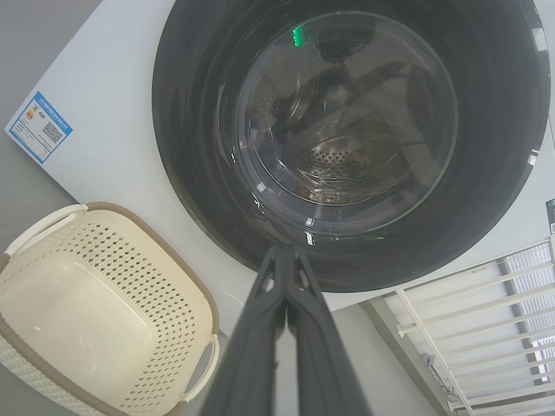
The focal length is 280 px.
Can you estimate how far the spot at (54, 307) is from the spot at (255, 40) (metres)?
Approx. 0.478 metres.
Is the spot at (255, 40) located more distant from the camera compared to the spot at (385, 160)? Write 1 for yes and 0 for no.
0
How much further away from here is the spot at (259, 122) than the spot at (181, 46) (metres)?
Approx. 0.073 metres.
Please verify whether the lens is less than 0.3 metres from the spot at (54, 307). Write 1 for yes and 0 for no.
0
Is the spot at (198, 301) more in the foreground than the spot at (539, 81)? Write 1 for yes and 0 for no.
0
how far away is the spot at (539, 81) from the spot at (385, 160)
I need it in metres.
Approx. 0.187 metres.
What's the as-the-crow-flies distance from the spot at (181, 46) to the spot at (259, 122) (metres)?
Approx. 0.130 metres.
